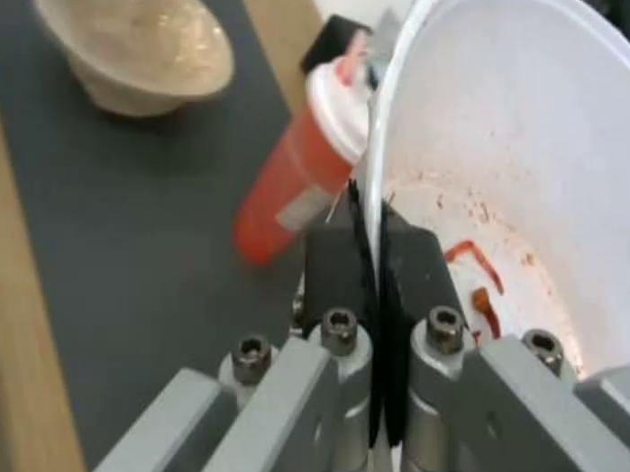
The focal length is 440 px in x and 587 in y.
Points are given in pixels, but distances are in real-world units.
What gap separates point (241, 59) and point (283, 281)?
26.6 centimetres

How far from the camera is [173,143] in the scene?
0.49m

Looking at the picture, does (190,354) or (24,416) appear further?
(190,354)

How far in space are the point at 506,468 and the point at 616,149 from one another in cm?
18.5

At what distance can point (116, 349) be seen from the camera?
1.226 feet

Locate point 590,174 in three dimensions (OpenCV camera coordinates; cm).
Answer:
(13.8, -2.3, 21.4)

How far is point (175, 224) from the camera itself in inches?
17.92

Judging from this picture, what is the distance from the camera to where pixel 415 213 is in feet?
0.67

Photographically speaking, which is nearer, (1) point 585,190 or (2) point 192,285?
(1) point 585,190

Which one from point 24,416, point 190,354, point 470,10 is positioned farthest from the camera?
point 190,354

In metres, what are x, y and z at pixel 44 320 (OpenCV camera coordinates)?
(-0.213, 0.050, 0.350)

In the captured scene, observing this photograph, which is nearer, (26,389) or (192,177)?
(26,389)

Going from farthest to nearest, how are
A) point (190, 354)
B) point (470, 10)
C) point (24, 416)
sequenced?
1. point (190, 354)
2. point (24, 416)
3. point (470, 10)

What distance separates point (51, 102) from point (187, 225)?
0.15 meters

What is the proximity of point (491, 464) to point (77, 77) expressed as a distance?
1.562 ft

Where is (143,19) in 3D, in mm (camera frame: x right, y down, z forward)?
(-195, -185, 494)

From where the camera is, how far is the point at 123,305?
39.1cm

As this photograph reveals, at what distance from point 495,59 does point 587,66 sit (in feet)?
0.15

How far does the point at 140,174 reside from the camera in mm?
451

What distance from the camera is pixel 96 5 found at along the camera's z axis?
1.481 feet

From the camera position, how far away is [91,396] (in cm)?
34.9

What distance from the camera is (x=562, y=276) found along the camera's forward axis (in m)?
0.23
